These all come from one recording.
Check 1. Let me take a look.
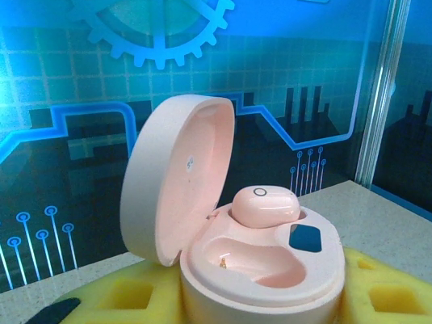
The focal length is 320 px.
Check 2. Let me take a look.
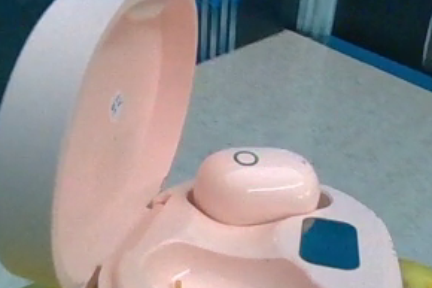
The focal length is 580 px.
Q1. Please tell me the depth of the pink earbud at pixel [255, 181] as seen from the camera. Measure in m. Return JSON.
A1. {"estimate_m": 0.088}

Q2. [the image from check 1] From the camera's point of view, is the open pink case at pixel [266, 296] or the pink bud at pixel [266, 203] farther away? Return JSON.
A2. {"estimate": "pink bud"}

